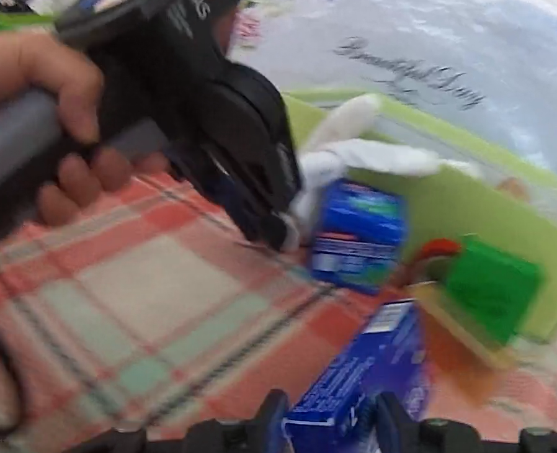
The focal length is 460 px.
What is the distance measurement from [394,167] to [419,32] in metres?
0.224

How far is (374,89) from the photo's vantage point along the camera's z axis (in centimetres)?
49.0

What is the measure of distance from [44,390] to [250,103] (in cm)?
15.6

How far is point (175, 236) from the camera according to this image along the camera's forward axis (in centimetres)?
32.2

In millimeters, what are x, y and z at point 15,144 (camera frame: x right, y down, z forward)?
(-94, -32, 145)

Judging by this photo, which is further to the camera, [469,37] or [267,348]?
[469,37]

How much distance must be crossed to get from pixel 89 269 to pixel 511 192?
0.339 m

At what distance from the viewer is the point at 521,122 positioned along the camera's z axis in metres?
0.403

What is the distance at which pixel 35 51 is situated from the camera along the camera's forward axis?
148 millimetres

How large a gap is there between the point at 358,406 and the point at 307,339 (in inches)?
5.40

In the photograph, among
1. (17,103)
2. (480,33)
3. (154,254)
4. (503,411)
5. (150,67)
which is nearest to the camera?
(17,103)

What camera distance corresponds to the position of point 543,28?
14.40 inches

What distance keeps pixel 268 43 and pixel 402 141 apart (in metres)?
0.214

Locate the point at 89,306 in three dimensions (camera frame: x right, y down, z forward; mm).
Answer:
(-108, 42, 244)

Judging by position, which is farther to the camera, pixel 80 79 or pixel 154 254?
pixel 154 254

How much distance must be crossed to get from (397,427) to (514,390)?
20.5cm

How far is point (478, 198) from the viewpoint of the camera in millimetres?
295

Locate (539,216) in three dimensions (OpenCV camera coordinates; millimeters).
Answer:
(172, -11, 272)

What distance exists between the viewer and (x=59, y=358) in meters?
0.204

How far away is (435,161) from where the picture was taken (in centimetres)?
30.3

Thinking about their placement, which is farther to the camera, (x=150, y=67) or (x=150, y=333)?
(x=150, y=333)

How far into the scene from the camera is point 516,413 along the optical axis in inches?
9.24

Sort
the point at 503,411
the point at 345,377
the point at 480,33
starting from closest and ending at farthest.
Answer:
the point at 345,377, the point at 503,411, the point at 480,33
